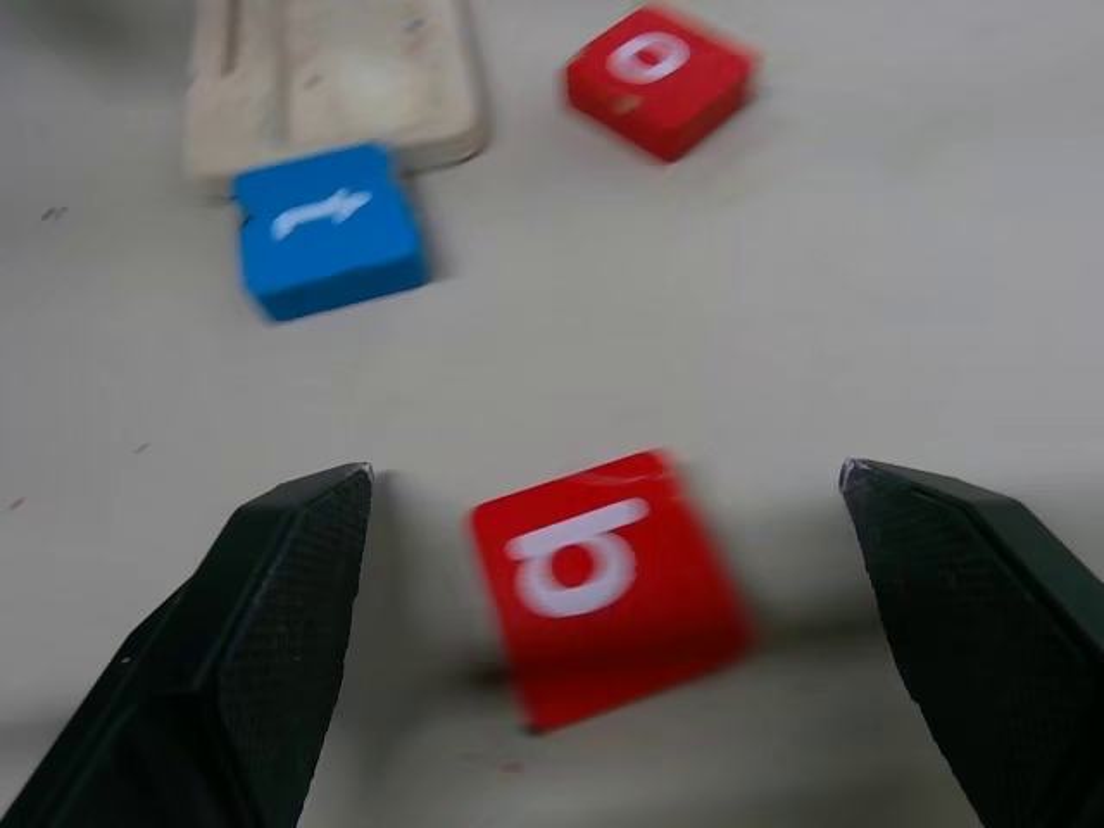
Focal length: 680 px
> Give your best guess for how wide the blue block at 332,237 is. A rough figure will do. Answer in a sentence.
The blue block at 332,237 measures 3 centimeters across.
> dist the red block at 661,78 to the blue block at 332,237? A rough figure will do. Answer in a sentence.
The straight-line distance between the red block at 661,78 and the blue block at 332,237 is 7 centimeters.
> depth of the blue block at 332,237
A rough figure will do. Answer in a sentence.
The range from the camera to the blue block at 332,237 is 12 centimeters.
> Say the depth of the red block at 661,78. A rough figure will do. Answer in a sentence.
The z-distance from the camera to the red block at 661,78 is 14 centimeters.
